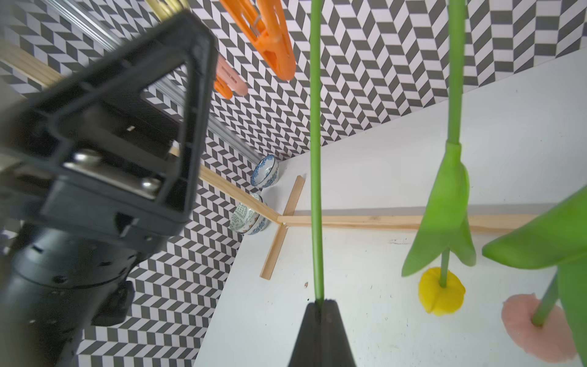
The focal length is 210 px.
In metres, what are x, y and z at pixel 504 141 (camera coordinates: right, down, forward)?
(0.293, -0.072, 0.306)

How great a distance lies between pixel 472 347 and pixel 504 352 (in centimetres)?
2.8

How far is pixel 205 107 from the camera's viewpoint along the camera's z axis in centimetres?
9.7

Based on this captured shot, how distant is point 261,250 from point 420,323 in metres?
0.392

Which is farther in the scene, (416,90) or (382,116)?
(382,116)

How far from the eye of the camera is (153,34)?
3.39 inches

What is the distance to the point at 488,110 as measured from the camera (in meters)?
0.341

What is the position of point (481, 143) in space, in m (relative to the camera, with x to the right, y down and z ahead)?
(0.274, -0.073, 0.325)

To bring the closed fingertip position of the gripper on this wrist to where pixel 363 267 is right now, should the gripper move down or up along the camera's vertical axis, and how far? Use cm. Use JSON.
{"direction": "down", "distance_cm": 6.8}

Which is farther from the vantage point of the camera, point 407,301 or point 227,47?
point 227,47

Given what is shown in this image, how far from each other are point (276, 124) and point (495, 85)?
0.496m

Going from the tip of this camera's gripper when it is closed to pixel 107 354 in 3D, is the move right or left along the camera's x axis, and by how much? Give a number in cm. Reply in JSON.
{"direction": "left", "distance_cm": 5.3}

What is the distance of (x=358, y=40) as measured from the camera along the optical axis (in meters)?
0.376

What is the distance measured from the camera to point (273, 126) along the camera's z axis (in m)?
0.634

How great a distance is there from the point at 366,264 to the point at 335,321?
29.9 cm

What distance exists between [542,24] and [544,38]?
2.1 cm

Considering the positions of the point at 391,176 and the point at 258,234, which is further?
the point at 258,234

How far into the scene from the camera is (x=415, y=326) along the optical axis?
10.55 inches

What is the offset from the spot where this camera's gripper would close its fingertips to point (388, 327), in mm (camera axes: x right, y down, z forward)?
(111, 125, 192)

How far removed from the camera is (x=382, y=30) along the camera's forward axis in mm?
353

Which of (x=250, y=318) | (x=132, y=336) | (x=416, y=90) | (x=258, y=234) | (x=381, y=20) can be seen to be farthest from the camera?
(x=258, y=234)

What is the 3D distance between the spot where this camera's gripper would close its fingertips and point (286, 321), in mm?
350

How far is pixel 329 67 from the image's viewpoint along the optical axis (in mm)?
434

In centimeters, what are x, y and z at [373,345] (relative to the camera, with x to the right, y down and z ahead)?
(9.1, 20.0, 28.6)

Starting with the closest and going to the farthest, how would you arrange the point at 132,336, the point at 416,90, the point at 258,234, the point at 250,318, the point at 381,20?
1. the point at 132,336
2. the point at 381,20
3. the point at 416,90
4. the point at 250,318
5. the point at 258,234

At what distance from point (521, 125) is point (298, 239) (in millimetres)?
424

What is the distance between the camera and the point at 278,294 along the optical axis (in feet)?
1.433
